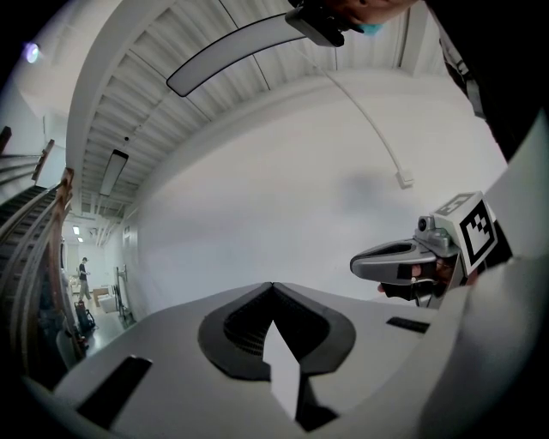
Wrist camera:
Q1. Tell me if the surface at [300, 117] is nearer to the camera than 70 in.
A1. Yes.

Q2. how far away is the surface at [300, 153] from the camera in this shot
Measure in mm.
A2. 746 mm.

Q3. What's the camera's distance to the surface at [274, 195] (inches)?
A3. 30.2 in.

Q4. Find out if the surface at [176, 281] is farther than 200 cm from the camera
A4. No.

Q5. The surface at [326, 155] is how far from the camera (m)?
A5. 0.689 m.

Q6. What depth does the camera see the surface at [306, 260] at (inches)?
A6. 25.8 in.

